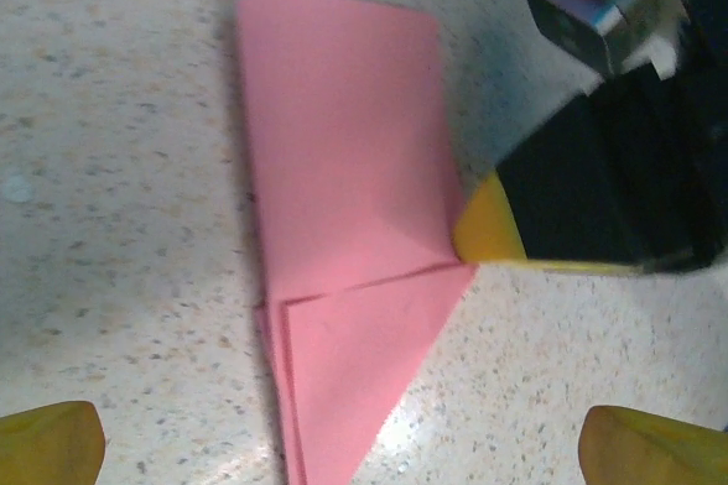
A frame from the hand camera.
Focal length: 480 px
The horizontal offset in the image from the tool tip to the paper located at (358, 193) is 7 millimetres to the right.
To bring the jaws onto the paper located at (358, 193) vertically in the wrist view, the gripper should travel 9 millimetres up.
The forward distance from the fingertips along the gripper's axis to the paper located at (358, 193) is 112 millimetres.
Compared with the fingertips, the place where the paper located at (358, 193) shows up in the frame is higher.
